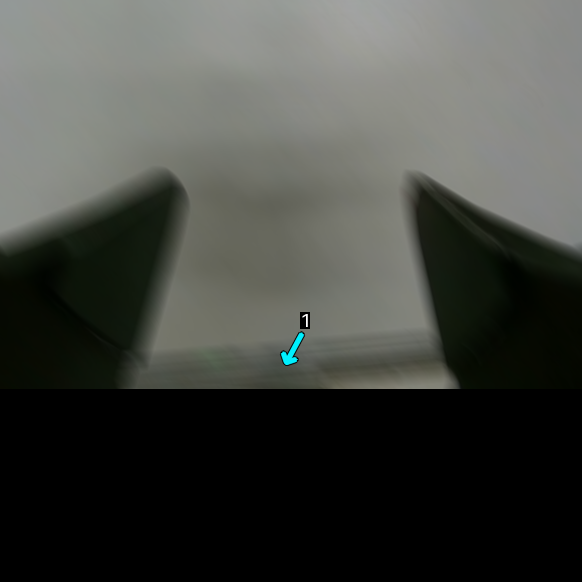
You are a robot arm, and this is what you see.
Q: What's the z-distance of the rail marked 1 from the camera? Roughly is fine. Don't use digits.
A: three hundred eight millimetres
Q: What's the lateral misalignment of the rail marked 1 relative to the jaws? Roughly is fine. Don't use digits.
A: left ten millimetres
